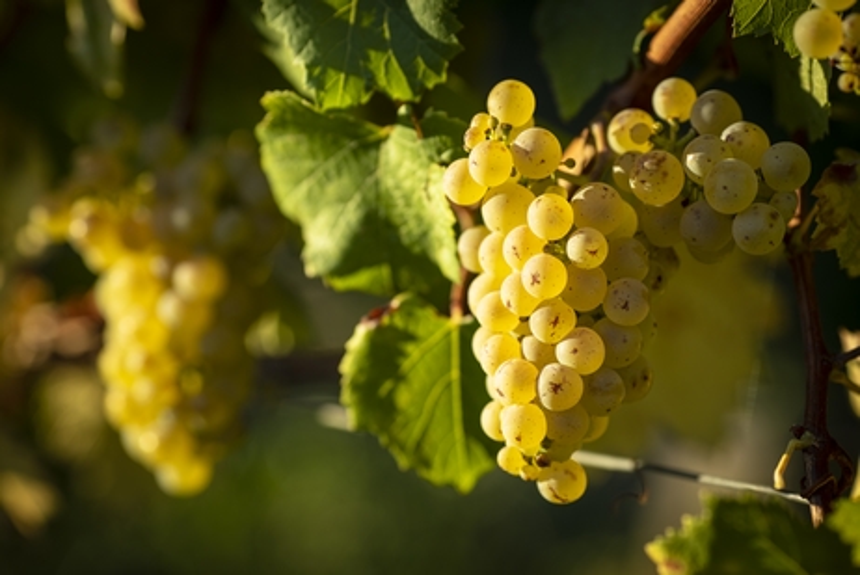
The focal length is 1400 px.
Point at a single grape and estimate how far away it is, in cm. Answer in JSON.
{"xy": [537, 153], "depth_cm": 36.6}
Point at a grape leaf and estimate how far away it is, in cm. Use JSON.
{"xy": [363, 196], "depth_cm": 45.2}
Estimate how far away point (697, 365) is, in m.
0.553
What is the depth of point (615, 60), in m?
0.445
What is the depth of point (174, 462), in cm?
58.1
